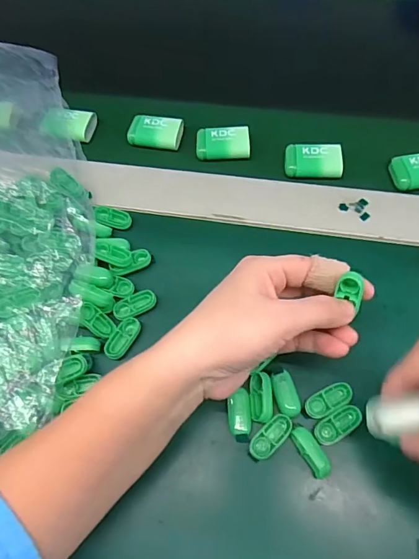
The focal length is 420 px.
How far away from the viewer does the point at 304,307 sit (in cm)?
23.3

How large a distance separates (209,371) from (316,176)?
23.4cm

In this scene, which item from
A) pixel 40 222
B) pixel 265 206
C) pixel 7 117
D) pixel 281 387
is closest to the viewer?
pixel 281 387

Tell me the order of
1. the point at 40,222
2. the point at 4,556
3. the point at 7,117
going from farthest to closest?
the point at 7,117
the point at 40,222
the point at 4,556

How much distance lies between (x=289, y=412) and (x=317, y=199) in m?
0.187

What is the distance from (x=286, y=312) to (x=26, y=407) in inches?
7.11

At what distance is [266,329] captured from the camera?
224 millimetres

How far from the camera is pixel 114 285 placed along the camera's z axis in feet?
1.097

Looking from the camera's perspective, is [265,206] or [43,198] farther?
[265,206]

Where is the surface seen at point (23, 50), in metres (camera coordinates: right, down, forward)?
(-0.181, -0.223, 0.411)

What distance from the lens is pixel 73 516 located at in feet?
0.740

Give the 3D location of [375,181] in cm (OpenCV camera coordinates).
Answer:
(17.5, -10.4, 44.4)

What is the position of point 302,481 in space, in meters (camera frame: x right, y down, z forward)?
(0.073, 0.158, 0.330)

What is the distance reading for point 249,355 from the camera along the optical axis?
0.225 m

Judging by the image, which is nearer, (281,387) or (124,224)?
(281,387)

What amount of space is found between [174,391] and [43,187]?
196 mm

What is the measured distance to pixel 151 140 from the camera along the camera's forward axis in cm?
40.6

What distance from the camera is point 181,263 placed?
35.5 cm

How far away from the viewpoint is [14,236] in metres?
0.338

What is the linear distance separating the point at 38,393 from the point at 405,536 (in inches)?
10.55

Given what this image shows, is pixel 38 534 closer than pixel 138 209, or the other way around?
pixel 38 534

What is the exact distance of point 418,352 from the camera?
0.220 m

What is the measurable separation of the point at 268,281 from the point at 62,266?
0.537 feet
